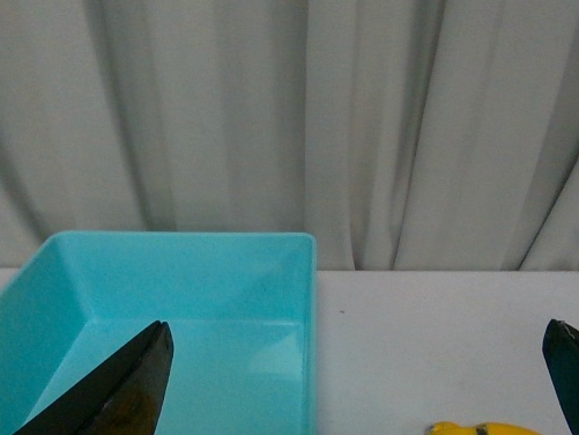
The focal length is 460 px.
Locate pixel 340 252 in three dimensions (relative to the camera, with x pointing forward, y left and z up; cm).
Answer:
(52.6, -5.8, -4.0)

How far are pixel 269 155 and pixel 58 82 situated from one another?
0.200 m

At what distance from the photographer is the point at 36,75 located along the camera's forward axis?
0.425 meters

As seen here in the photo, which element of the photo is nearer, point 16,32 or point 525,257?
point 16,32

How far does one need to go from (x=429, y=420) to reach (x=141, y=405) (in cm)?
34.5

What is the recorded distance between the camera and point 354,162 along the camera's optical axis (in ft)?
1.514

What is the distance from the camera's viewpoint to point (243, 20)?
0.396 metres

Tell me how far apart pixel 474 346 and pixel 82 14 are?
45.8 centimetres

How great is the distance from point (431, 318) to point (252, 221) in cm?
21.7

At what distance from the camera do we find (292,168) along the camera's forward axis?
47.6cm

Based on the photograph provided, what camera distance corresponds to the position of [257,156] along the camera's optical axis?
1.533 feet

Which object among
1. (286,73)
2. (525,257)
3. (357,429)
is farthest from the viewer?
(525,257)

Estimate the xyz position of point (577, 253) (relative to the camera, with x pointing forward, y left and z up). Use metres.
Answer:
(0.525, -0.339, -0.043)

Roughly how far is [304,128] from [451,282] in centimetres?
24.6

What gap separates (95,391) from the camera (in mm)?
76

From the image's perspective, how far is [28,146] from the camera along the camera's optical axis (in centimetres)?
47.7

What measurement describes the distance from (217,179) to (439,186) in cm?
22.9

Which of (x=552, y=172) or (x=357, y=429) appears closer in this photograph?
(x=357, y=429)

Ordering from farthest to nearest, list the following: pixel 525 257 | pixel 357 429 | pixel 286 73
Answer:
pixel 525 257 → pixel 286 73 → pixel 357 429

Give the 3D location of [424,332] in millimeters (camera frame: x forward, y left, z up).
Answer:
(456, -136, -116)

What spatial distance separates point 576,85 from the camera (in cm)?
42.3

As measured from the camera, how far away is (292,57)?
0.417 m

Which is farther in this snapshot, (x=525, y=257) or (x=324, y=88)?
(x=525, y=257)
